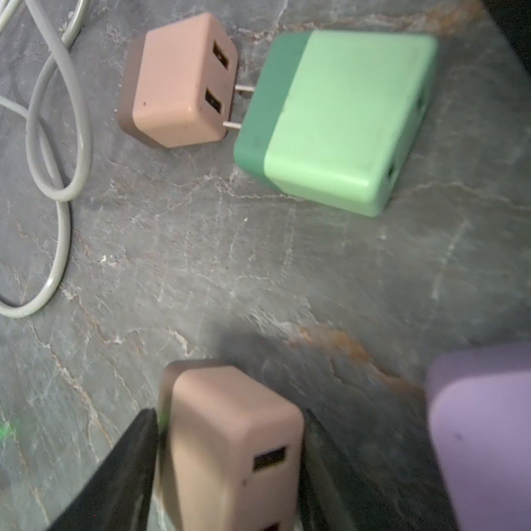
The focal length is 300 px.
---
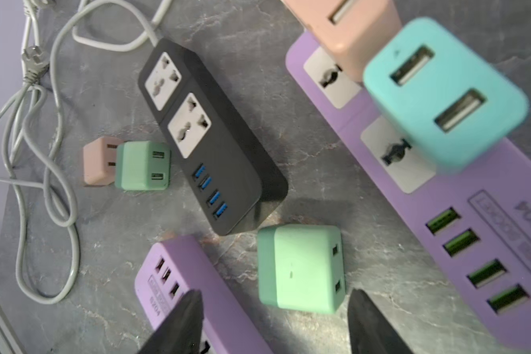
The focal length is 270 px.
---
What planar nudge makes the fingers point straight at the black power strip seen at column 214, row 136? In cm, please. 3.8 centimeters to the left, then 1.4 centimeters up
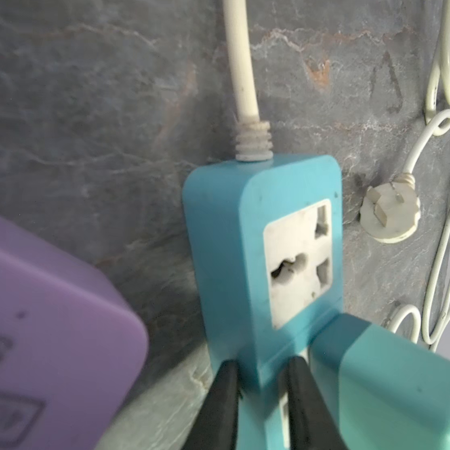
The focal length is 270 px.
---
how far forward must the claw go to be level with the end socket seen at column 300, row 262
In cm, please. Approx. 1.5 centimeters
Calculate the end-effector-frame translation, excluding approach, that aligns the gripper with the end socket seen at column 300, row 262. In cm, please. 1.6 centimeters to the right, then 3.4 centimeters up
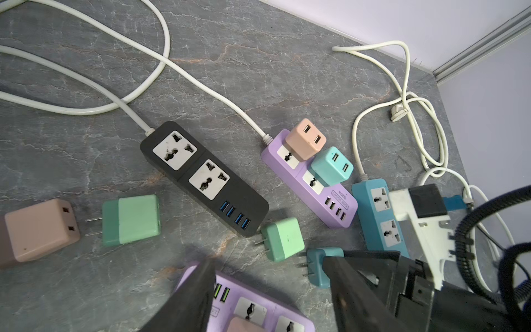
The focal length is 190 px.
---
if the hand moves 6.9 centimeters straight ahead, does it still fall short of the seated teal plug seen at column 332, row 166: Yes
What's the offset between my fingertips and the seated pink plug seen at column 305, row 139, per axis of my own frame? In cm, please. 4.8 centimeters to the right, then 0.9 centimeters up, then 15.5 centimeters forward
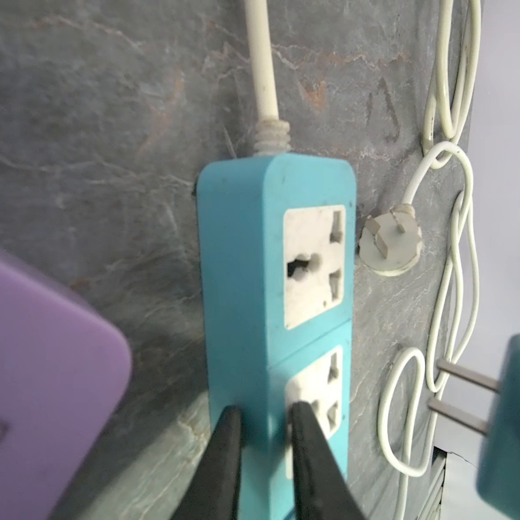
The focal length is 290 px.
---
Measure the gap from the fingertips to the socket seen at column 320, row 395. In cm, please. Approx. 2.4 centimeters
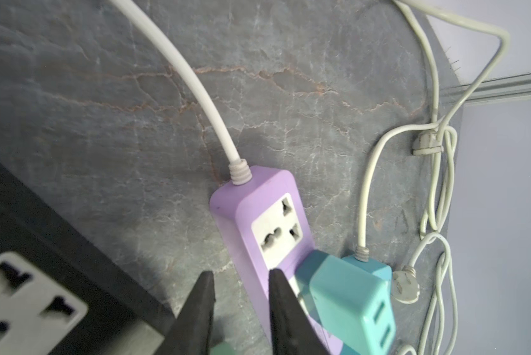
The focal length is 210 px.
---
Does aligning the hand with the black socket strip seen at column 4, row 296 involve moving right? No
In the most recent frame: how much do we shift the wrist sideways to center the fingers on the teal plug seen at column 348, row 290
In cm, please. 6.0 centimeters to the right
